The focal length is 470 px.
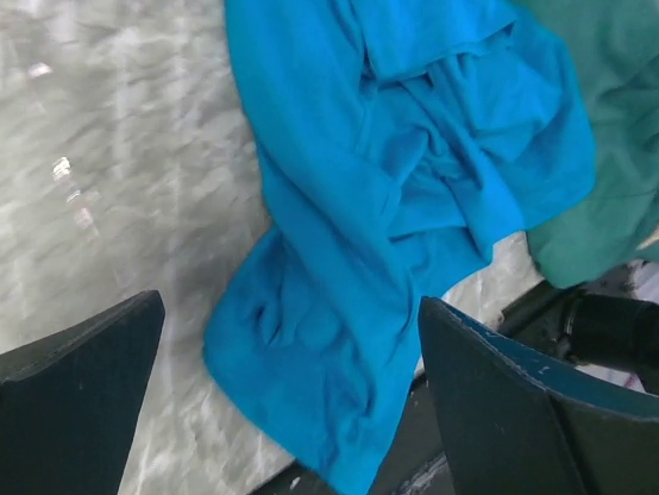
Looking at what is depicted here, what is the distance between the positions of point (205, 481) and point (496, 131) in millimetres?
284

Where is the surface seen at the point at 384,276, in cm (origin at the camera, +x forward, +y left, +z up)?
(26.1, -3.0, -1.6)

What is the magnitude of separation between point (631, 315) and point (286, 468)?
0.298m

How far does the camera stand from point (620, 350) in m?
0.382

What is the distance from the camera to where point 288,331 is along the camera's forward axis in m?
0.266

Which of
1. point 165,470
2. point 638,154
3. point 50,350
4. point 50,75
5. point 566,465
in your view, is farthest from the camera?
point 638,154

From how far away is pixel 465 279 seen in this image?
1.210 ft

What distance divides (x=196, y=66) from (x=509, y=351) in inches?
8.75

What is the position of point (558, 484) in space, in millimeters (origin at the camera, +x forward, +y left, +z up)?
(68, -33, -34)

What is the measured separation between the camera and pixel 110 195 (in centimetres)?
22.8

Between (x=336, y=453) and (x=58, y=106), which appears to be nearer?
(x=58, y=106)

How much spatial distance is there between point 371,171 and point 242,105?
0.083m

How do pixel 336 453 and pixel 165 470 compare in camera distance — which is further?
pixel 336 453

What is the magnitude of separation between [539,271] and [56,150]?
15.01 inches

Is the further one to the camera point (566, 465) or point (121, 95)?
point (121, 95)

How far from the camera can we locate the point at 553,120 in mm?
346

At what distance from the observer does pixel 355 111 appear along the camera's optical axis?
276mm

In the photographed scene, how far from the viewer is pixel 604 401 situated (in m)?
0.070

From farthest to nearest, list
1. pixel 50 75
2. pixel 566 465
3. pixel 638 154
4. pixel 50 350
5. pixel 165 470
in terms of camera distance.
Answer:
pixel 638 154, pixel 165 470, pixel 50 75, pixel 50 350, pixel 566 465

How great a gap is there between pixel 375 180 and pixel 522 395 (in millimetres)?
196

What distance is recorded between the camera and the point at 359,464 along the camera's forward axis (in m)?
0.295

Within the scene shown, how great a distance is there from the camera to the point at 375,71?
0.279 m

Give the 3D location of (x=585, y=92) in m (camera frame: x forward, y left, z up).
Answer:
(0.389, -0.210, 0.127)
